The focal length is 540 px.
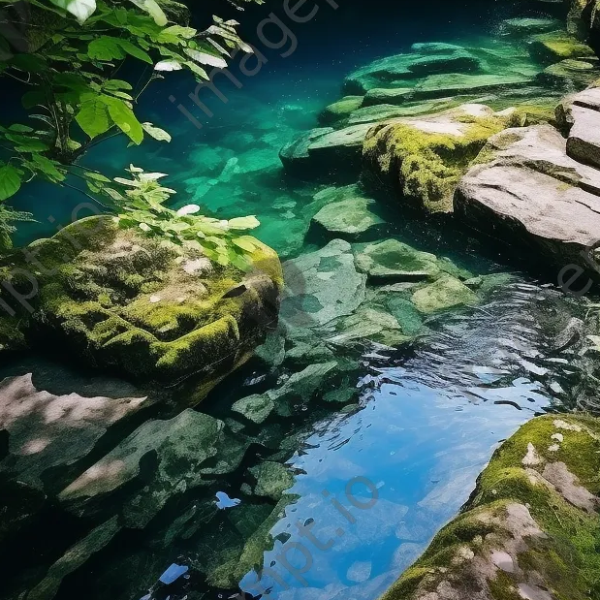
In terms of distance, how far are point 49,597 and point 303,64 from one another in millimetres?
13503

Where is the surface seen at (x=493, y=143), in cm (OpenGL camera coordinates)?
(277, 222, -715)

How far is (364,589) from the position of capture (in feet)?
12.6

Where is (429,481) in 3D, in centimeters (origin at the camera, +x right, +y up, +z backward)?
(107, -144, -443)

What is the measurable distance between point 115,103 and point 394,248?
550 cm

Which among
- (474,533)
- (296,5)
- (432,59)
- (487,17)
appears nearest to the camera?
(474,533)

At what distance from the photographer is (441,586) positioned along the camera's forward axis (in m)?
2.77

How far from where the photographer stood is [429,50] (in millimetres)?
13391

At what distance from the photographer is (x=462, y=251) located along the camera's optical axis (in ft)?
21.7

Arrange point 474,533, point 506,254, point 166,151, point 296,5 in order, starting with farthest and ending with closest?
point 296,5 → point 166,151 → point 506,254 → point 474,533

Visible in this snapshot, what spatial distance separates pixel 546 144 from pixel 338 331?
384 cm

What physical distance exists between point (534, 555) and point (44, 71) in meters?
3.20

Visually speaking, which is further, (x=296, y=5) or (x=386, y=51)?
(x=296, y=5)

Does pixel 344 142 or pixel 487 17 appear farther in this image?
pixel 487 17

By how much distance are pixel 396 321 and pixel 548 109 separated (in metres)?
4.91

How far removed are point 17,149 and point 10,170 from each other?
419 mm

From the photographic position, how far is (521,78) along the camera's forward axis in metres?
10.5

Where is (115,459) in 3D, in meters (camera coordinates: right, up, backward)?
(-1.46, -1.27, -4.87)

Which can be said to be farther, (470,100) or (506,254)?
(470,100)

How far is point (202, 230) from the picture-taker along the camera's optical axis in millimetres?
2983

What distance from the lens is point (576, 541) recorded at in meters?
2.98

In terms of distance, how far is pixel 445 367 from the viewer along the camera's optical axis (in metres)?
5.31

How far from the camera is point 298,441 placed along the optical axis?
4938 millimetres
